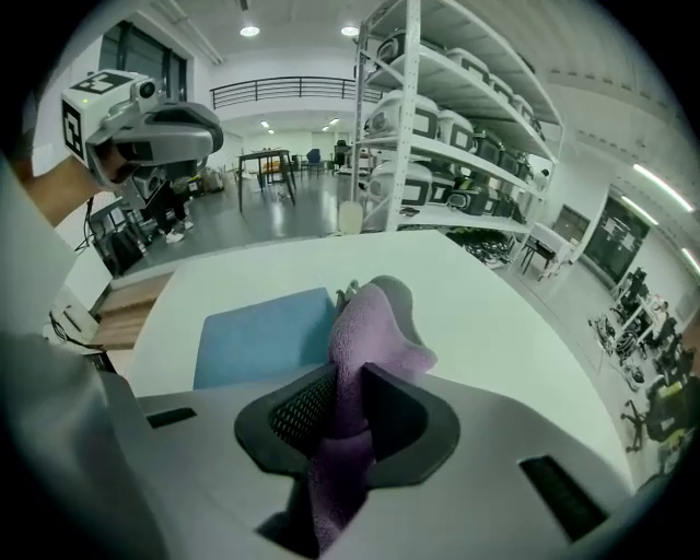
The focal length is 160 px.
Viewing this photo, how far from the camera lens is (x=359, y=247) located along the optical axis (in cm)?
30.0

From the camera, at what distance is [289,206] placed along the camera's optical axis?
2.124 metres

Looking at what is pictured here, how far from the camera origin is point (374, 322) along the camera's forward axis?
0.381 feet

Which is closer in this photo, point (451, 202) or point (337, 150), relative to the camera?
point (451, 202)

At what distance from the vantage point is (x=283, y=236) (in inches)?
56.51

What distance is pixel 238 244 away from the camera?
1.325 m

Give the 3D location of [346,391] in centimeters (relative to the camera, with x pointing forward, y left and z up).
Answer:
(9.5, 0.2, -7.0)

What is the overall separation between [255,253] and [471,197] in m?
1.339

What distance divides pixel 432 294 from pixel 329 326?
0.147m

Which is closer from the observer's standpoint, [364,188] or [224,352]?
[224,352]

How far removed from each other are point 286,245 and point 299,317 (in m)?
0.180

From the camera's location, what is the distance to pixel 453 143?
67.6cm

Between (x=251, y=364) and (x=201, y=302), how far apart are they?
0.449 ft

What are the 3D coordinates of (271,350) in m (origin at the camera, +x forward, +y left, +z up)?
(0.138, 0.072, -0.063)

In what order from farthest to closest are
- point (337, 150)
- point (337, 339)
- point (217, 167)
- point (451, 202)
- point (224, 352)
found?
point (337, 150) > point (217, 167) > point (451, 202) > point (224, 352) > point (337, 339)

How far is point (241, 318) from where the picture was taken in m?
0.160

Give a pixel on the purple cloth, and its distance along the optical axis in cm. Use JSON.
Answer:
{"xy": [366, 322], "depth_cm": 11.3}

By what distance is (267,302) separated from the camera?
182 millimetres
